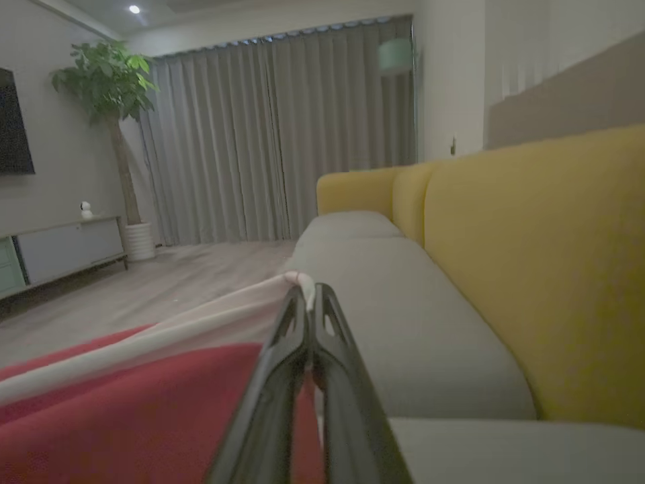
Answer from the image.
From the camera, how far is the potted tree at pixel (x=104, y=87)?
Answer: Around 278.2 cm.
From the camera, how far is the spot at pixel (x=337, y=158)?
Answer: Around 359.3 cm.
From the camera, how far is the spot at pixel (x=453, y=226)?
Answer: Around 101.9 cm.
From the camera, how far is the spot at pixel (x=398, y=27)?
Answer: Around 333.3 cm.
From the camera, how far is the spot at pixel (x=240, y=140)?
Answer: Around 363.4 cm.
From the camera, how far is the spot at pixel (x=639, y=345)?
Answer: Around 40.1 cm.
